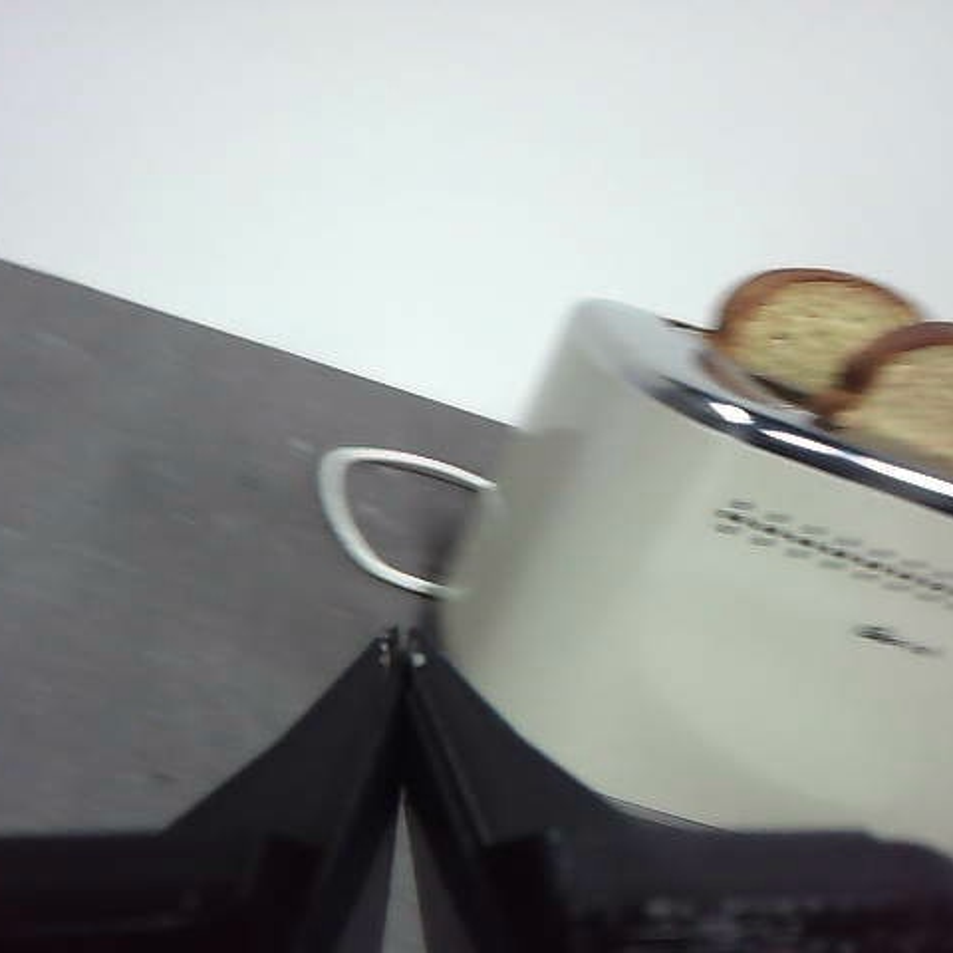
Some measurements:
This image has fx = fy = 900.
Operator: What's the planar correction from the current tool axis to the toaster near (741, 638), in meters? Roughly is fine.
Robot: Move 0.12 m right and 0.09 m down.
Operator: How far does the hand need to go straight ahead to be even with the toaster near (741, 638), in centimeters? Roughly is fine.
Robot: Still 18 cm.
